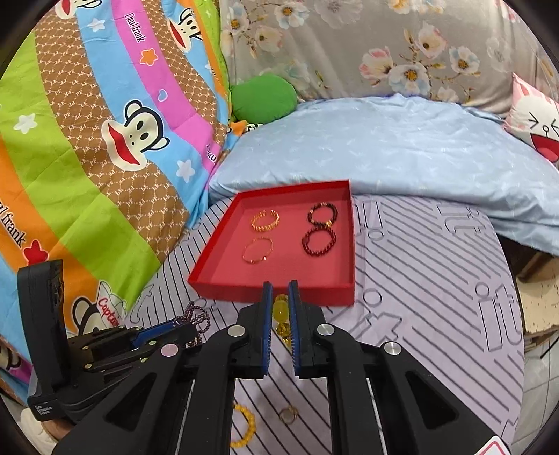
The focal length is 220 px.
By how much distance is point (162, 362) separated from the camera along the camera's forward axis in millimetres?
56

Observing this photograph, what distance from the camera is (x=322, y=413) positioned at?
172mm

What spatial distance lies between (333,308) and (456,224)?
27.3 centimetres

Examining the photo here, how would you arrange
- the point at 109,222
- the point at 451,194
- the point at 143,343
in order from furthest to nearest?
the point at 109,222
the point at 451,194
the point at 143,343

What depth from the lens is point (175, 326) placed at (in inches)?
6.47

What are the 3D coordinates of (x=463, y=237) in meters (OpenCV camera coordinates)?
(0.311, 0.003, 0.270)

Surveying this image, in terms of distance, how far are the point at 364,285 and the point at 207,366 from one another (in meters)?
0.26

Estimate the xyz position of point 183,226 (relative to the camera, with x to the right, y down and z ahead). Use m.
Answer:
(-0.242, -0.023, 0.505)

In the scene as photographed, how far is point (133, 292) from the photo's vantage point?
37.4 cm

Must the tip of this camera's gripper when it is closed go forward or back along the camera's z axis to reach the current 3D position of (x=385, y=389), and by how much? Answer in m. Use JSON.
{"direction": "back", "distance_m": 0.078}

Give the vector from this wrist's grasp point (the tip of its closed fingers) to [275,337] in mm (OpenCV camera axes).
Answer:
(-7, 95, 128)

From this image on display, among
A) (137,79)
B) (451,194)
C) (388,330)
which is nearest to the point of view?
(388,330)

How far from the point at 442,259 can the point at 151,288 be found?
52.8 centimetres

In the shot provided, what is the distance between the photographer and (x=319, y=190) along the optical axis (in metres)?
0.42

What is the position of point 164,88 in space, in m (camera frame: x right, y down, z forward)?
(-0.353, -0.447, 0.473)

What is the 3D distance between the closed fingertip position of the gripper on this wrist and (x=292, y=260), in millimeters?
217

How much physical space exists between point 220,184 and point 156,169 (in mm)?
183

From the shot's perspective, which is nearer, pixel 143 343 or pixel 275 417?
pixel 143 343

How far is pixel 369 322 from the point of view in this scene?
23.7cm

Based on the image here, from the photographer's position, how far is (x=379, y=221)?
35.6cm

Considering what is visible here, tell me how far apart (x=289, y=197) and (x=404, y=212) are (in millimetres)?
232

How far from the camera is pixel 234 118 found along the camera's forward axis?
91.6 cm

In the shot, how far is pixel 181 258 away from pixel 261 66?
3.559 feet

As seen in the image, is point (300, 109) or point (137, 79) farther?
point (300, 109)

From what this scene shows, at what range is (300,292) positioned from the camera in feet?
0.82

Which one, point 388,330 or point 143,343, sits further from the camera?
point 388,330

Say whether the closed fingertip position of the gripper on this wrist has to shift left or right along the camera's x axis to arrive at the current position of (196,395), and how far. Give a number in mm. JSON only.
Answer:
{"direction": "left", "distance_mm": 24}
